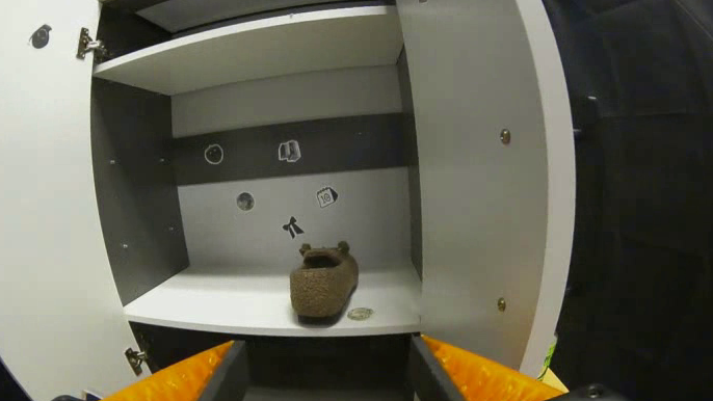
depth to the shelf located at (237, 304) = 47.7 cm
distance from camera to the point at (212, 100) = 64.8 cm
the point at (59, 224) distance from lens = 29.7 cm
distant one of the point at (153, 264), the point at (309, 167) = The point at (309, 167)
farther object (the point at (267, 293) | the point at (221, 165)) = The point at (221, 165)
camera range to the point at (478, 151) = 18.8 cm
